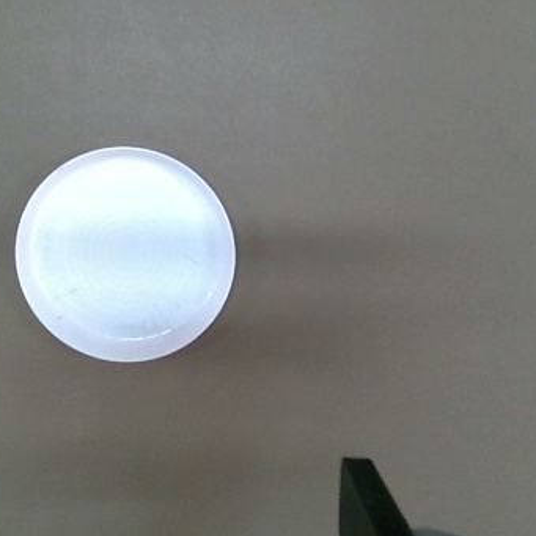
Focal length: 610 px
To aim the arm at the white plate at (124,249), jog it six centimetres to the left and two centimetres up.
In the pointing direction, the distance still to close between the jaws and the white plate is thirty-seven centimetres.
